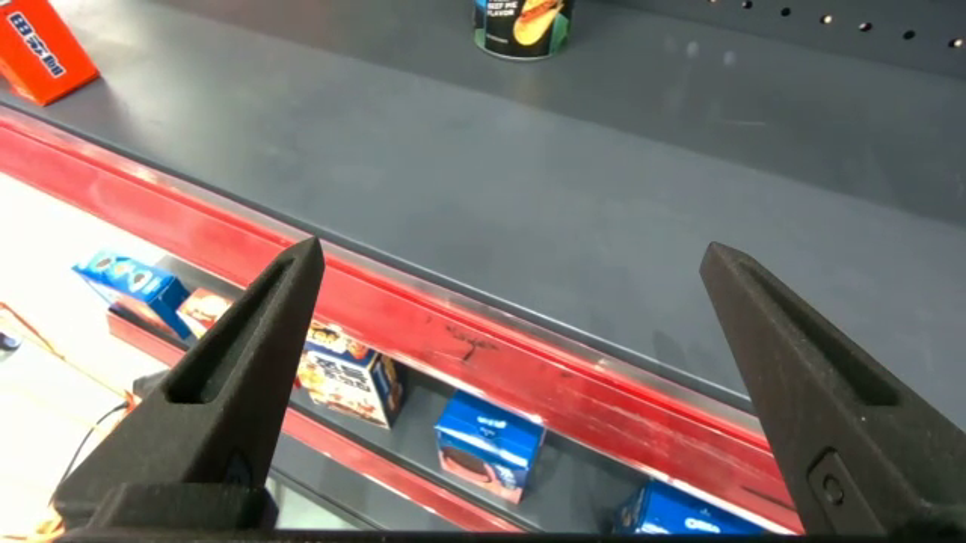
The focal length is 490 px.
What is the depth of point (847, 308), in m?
0.23
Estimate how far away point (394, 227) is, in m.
0.26
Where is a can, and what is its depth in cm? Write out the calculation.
Position in the image: (521, 27)
Edges: (474, 30), (569, 30)
Apparent size = 569 − 474 = 95 px
Real size ≈ 6.9 cm
Depth = focal length × real size / apparent size = 490 × 6.9 / 95 = 35.6 cm
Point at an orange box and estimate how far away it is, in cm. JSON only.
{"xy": [49, 67], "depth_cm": 30.0}
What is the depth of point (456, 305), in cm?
23.5
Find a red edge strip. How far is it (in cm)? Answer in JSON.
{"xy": [598, 408], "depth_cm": 22.7}
